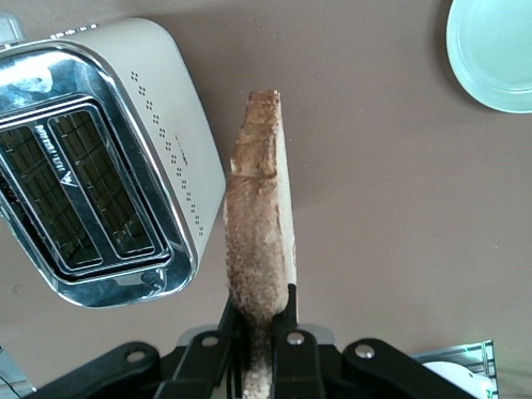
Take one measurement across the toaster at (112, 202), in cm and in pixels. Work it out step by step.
Physical size ≈ 24.3 cm
Edge pixels: (42, 41), (154, 297)
Size in pixels = √((154 − 42)² + (297 − 41)²) = 279 px
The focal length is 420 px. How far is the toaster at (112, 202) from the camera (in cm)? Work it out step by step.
Depth = focal length × physical size / size in pixels = 420 × 24.3 / 279 = 36.6 cm
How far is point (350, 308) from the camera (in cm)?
64.1
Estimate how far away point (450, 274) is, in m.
0.609
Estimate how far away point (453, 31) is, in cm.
45.0
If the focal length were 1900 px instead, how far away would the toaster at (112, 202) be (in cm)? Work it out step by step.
Depth = focal length × physical size / size in pixels = 1900 × 24.3 / 279 = 165.5 cm
